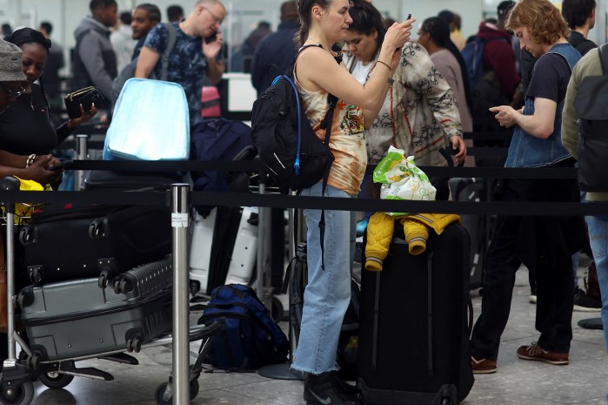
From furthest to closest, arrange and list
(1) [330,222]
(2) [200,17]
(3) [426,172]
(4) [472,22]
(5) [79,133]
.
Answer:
(4) [472,22] → (5) [79,133] → (2) [200,17] → (3) [426,172] → (1) [330,222]

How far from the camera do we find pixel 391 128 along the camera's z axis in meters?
5.80

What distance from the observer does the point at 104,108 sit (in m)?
12.8

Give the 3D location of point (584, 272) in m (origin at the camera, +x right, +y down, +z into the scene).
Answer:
(2.05, 0.51, 8.49)

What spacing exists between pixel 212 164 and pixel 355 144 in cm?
144

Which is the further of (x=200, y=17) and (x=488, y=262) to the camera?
(x=200, y=17)

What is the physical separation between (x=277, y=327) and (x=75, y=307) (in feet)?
3.96

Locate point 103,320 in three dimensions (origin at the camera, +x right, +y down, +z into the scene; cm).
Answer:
(-81, 48, 471)

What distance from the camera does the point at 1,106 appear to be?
485 cm

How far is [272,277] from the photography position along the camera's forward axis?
7130 millimetres

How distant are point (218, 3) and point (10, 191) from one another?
9.64 ft

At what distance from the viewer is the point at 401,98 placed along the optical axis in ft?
18.9

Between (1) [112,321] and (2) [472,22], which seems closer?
(1) [112,321]

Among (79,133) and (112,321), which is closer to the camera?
(112,321)

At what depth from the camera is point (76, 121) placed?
578cm

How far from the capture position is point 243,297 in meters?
5.62

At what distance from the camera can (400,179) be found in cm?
489

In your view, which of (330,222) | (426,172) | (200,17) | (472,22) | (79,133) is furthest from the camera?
(472,22)

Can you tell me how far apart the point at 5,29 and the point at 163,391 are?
40.2ft

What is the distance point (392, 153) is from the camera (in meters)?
4.91

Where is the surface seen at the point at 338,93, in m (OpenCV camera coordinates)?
(0.13, -0.42, 4.49)

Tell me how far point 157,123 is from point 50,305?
1.85 metres

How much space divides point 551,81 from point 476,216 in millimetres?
2808
